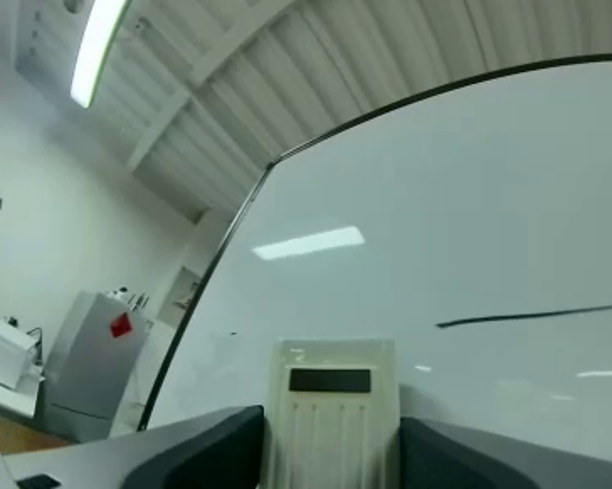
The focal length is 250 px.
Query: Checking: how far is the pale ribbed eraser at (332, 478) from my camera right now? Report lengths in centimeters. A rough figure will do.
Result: ~7 centimeters.
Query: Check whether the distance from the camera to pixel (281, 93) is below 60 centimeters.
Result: No.
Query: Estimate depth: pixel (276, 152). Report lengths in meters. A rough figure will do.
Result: ~1.92 meters.
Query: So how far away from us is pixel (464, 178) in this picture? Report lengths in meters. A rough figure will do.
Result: ~0.16 meters.
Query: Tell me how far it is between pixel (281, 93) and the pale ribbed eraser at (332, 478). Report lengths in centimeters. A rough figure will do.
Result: ~181 centimeters.
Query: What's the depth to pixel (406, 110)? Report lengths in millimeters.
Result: ~288 millimeters.
